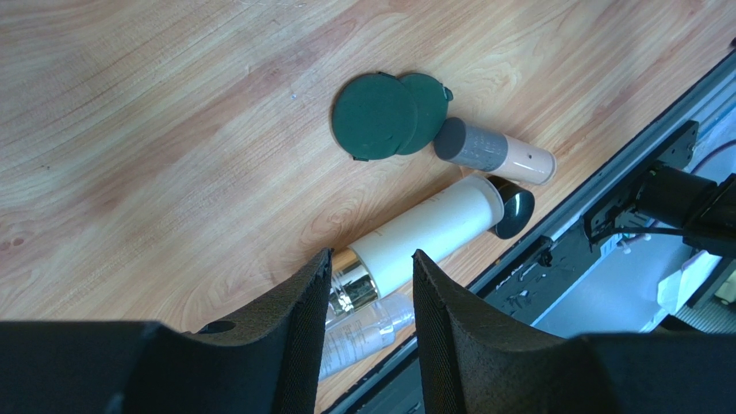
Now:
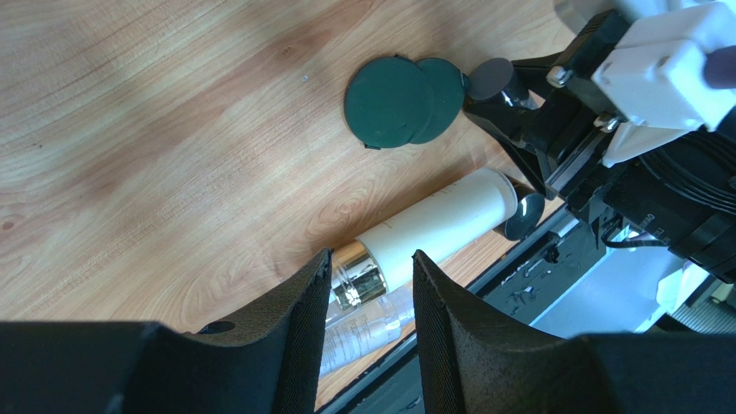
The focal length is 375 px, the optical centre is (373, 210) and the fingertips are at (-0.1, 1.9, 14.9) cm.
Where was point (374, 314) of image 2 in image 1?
[368, 320]
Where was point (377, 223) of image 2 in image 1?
[368, 232]
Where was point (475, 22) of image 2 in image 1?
[455, 39]
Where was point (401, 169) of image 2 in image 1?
[389, 180]
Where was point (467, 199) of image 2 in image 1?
[455, 205]
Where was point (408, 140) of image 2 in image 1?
[395, 151]
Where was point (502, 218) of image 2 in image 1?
[490, 222]
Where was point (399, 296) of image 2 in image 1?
[392, 302]
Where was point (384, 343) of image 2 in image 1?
[378, 348]
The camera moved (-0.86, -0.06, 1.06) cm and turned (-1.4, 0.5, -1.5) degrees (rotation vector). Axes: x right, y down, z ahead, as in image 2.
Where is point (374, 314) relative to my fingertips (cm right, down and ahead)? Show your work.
Match in image 1: (368, 320)
Lens distortion: small
Corrected for the turn = (368, 320) rotated by (1.4, -0.5, 1.5) degrees = (362, 310)
Shift in x = 362 - 374 = -12 px
Pixels from centre = 362 - 373 = -11 px
Depth = (focal length · move right - pixels from centre · move ahead) / shift = (375 · (-0.86) - (-11) · 1.06) / (-12) = (-322.5 - (-11.66)) / (-12) = -310.84 / (-12) = 25.9 cm
Right of the camera = (x - centre x) · depth / focal length = (374 - 373) · 25.9 / 375 = 0.1 cm
Down from the camera = (y - centre y) · depth / focal length = (314 - 210) · 25.9 / 375 = 7.2 cm
From the fingertips = (right, down, depth) - fingertips = (0.1, 7.2, 25.9) - (-0.1, 1.9, 14.9) = (0.2, 5.3, 11.0) cm
Between the fingers? no
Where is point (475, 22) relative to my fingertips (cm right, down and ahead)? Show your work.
Match in image 1: (455, 39)
Lens distortion: small
Corrected for the turn = (455, 39) rotated by (1.4, -0.5, 1.5) degrees = (457, 30)
Shift in x = 457 - 475 = -18 px
Pixels from centre = 457 - 373 = 84 px
Depth = (focal length · move right - pixels from centre · move ahead) / shift = (375 · (-0.86) - 84 · 1.06) / (-18) = (-322.5 - 89.04) / (-18) = -411.54 / (-18) = 22.9 cm
Right of the camera ≈ 6.3 cm
Down from the camera ≈ -11.7 cm
From the fingertips = (right, down, depth) - fingertips = (6.3, -11.7, 22.9) - (-0.1, 1.9, 14.9) = (6.4, -13.6, 8.0) cm
Between the fingers? no
